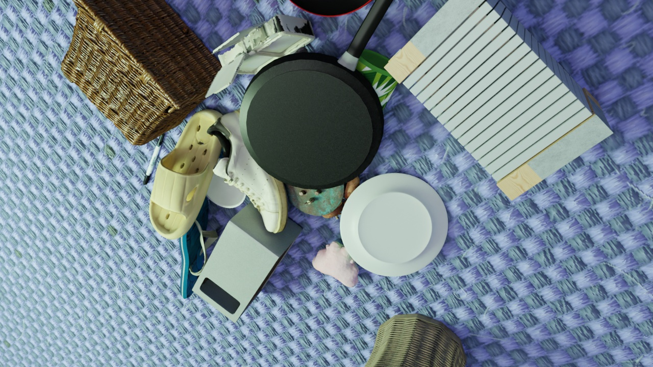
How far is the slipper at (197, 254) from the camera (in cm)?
101.3
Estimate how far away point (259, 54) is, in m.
0.697
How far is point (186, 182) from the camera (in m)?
0.839
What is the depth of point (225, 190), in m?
0.926
